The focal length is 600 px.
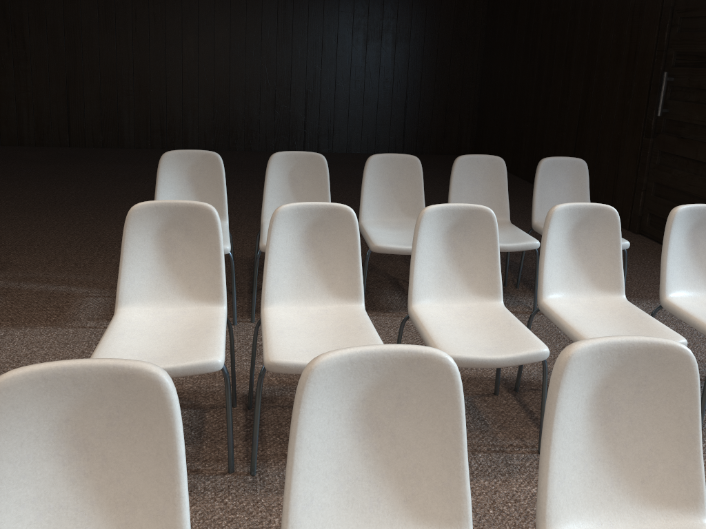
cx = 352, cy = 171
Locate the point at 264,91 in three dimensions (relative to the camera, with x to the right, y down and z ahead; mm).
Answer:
(-1258, -1127, 8577)

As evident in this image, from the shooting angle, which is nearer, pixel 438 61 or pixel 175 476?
pixel 175 476

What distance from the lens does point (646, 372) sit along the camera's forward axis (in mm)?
1457

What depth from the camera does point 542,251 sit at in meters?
2.72

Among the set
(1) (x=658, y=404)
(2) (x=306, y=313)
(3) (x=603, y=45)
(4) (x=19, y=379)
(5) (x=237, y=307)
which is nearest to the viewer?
(4) (x=19, y=379)

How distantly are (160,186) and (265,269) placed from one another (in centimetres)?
133

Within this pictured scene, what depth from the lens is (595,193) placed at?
6.15 m

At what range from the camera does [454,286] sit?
2.65 m

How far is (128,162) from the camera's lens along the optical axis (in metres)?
7.46

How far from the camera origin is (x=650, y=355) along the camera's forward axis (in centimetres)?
144

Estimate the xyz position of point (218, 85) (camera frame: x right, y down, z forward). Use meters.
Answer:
(-1.87, -1.20, 8.45)

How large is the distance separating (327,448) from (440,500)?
0.95 ft

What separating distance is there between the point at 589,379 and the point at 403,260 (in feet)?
10.1

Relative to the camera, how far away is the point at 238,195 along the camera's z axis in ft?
20.3

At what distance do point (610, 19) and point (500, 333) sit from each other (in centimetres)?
457

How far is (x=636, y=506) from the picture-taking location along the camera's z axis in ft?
4.77

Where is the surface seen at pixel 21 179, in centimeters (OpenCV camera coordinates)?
(-348, 9, 635)

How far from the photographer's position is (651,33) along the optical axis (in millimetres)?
5341

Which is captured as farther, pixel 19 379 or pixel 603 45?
pixel 603 45

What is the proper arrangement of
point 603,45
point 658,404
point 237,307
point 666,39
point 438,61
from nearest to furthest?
1. point 658,404
2. point 237,307
3. point 666,39
4. point 603,45
5. point 438,61

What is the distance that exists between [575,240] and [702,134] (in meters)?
2.75

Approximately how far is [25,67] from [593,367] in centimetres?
836

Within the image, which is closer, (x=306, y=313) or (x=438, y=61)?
(x=306, y=313)
